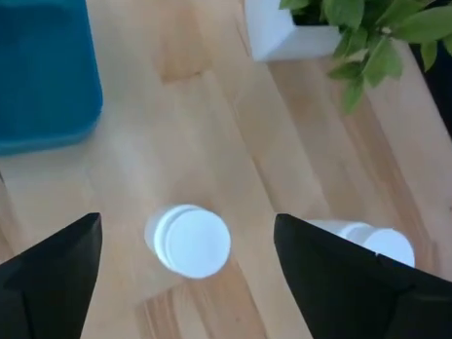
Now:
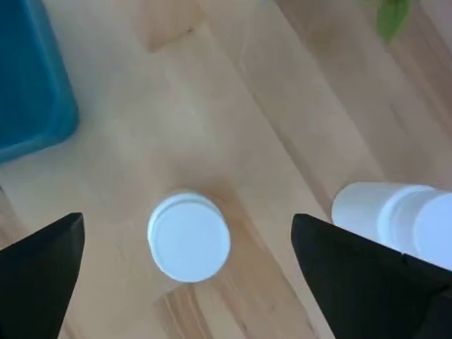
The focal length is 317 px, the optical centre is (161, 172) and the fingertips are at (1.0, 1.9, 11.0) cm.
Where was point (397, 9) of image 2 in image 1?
[355, 93]
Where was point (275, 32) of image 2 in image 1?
[264, 90]
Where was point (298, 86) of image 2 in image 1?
[277, 135]
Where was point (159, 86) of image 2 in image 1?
[166, 113]
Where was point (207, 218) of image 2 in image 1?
[215, 225]
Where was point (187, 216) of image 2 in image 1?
[198, 222]
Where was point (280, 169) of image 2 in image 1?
[255, 198]
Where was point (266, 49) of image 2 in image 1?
[256, 101]
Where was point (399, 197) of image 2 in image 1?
[349, 229]
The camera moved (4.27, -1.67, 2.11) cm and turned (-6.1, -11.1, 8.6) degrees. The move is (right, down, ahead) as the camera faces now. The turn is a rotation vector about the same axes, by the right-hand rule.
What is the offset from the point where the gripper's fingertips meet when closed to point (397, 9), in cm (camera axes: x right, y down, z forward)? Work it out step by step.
Same point in image 1: (355, 93)
Lens distortion: small
Without the rotation = (355, 93) rotated by (6.1, 11.1, -8.6) degrees = (442, 1)
Parallax in x = 442 - 397 = 45 px
Pixels from centre = 442 - 161 = 281 px
Depth = (focal length × move right - pixels from centre × move ahead) / parallax = (317 × 4.27 - 281 × 2.11) / 45 = (1353.59 - 592.91) / 45 = 760.68 / 45 = 16.9 cm
Right of the camera ≈ 12.8 cm
Down from the camera ≈ -8.9 cm
Offset = (right, down, depth) - fingertips = (12.8, -8.9, 16.9) - (1.0, 1.9, 11.0) = (11.8, -10.8, 5.9) cm
If I closed now, would that point be between the fingertips? no
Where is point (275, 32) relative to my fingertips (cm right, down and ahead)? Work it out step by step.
Same point in image 1: (264, 90)
Lens distortion: small
Without the rotation = (264, 90) rotated by (6.1, 11.1, -8.6) degrees = (324, 22)
Parallax in x = 324 - 275 = 49 px
Pixels from centre = 324 - 161 = 163 px
Depth = (focal length × move right - pixels from centre × move ahead) / parallax = (317 × 4.27 - 163 × 2.11) / 49 = (1353.59 - 343.93) / 49 = 1009.66 / 49 = 20.6 cm
Right of the camera = (x - centre x) × depth / focal length = (275 - 161) × 20.6 / 317 = 7.4 cm
Down from the camera = (y - centre y) × depth / focal length = (32 - 172) × 20.6 / 317 = -9.1 cm
Offset = (right, down, depth) - fingertips = (7.4, -9.1, 20.6) - (1.0, 1.9, 11.0) = (6.4, -11.0, 9.6) cm
If I closed now, would that point be between the fingertips? no
